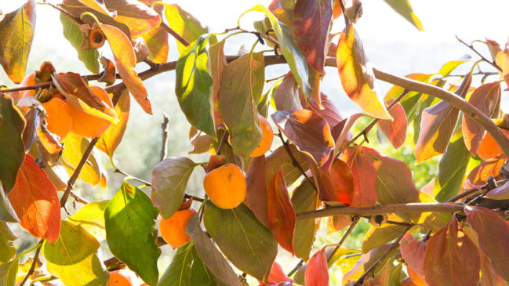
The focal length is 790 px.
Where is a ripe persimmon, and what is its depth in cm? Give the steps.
Location: (89, 120)
Edges: (81, 135), (104, 90)
Size in the image = √((104 − 81)² + (135 − 90)²) = 51 px
True size ≈ 6.3 cm
Depth = focal length × true size ÷ size in the image = 790 × 6.3 ÷ 51 = 97.6 cm
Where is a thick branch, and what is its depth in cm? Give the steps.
Location: (382, 209)
Edges: (297, 214), (462, 206)
Size in the image = √((462 − 297)² + (214 − 206)²) = 165 px
True size ≈ 21.8 cm
Depth = focal length × true size ÷ size in the image = 790 × 21.8 ÷ 165 = 104.4 cm
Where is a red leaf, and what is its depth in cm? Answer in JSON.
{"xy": [452, 269], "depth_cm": 103.6}
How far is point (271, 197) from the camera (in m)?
1.035
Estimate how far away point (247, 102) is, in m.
0.950
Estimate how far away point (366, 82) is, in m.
0.936
